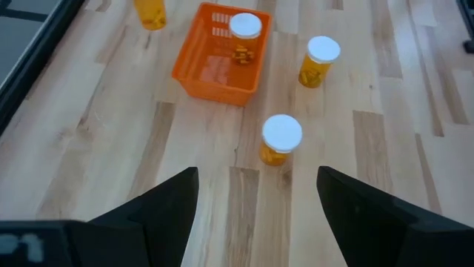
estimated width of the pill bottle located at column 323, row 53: 3.8 centimetres
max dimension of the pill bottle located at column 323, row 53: 7.5 centimetres
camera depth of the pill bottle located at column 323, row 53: 32.4 centimetres
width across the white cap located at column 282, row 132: 4.4 centimetres
